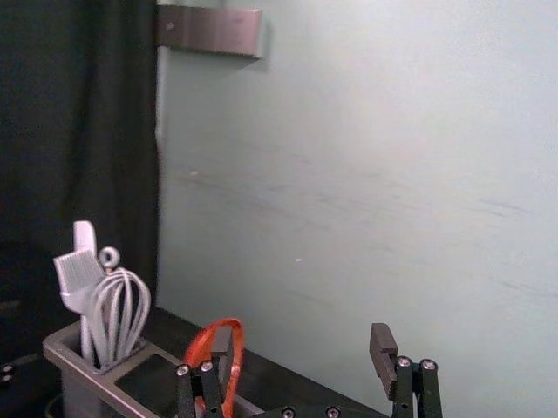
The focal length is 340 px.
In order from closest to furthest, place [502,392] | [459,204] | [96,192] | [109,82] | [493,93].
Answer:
[493,93]
[459,204]
[502,392]
[109,82]
[96,192]

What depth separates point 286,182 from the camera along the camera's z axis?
0.792 metres

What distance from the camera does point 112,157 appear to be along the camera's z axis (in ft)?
2.796

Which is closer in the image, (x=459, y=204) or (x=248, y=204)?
(x=459, y=204)

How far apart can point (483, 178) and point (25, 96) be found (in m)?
0.902

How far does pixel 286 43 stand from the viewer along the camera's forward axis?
718mm

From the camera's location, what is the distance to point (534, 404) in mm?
683

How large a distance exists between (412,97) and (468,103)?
0.314ft

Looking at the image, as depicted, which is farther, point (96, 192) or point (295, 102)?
point (96, 192)

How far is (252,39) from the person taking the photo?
2.317 feet

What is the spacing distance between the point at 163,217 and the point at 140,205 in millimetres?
77

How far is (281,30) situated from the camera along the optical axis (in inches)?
28.20

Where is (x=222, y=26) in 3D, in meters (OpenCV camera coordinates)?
(-0.119, -0.391, 0.726)

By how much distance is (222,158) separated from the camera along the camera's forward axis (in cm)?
84.8

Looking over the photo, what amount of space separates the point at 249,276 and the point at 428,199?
1.546ft

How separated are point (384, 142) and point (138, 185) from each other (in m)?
0.622

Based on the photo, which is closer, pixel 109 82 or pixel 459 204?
pixel 459 204

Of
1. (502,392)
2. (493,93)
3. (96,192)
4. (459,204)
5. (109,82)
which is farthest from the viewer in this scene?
(96,192)

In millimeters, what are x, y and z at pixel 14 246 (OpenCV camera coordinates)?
(-579, 79, 745)

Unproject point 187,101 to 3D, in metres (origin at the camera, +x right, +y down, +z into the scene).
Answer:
(-0.228, -0.271, 0.853)

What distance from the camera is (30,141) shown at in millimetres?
716

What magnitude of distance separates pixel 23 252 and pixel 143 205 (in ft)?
0.930

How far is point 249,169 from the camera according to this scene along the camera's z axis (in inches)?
32.40
